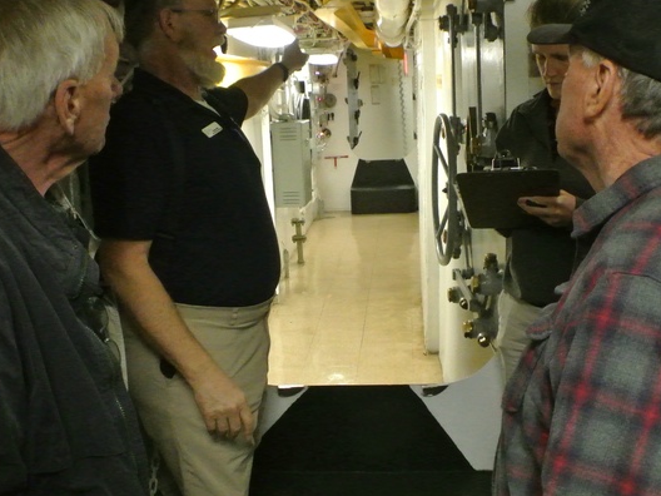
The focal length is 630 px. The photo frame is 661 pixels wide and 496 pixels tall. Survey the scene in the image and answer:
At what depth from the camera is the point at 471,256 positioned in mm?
2988

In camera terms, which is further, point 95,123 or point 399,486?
point 399,486

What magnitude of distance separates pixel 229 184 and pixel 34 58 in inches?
25.6

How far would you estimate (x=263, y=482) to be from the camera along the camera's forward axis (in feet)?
7.71

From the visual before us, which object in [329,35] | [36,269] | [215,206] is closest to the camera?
[36,269]

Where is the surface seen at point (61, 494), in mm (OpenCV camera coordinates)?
(-471, 429, 1127)

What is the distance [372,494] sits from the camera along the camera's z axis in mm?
2266

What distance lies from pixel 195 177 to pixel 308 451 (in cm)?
124

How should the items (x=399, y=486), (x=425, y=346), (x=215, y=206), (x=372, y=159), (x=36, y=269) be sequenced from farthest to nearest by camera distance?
1. (x=372, y=159)
2. (x=425, y=346)
3. (x=399, y=486)
4. (x=215, y=206)
5. (x=36, y=269)

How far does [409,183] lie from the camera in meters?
11.2

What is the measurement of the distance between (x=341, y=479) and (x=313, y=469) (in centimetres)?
12

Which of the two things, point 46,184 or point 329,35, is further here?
point 329,35

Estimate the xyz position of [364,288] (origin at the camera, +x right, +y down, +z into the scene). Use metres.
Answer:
(0.38, 0.43, 6.85)

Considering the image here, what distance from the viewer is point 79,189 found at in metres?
2.15

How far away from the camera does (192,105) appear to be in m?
1.68

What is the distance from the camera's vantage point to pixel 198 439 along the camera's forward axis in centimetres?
175

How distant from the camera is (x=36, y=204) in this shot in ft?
3.76

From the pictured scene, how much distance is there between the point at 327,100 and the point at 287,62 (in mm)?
8132

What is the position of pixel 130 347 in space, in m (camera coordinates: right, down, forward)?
(-0.55, 0.27, 1.76)

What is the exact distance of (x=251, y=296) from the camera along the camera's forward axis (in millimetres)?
1784

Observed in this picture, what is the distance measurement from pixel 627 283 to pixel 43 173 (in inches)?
42.4

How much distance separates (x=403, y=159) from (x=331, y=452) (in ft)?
29.9
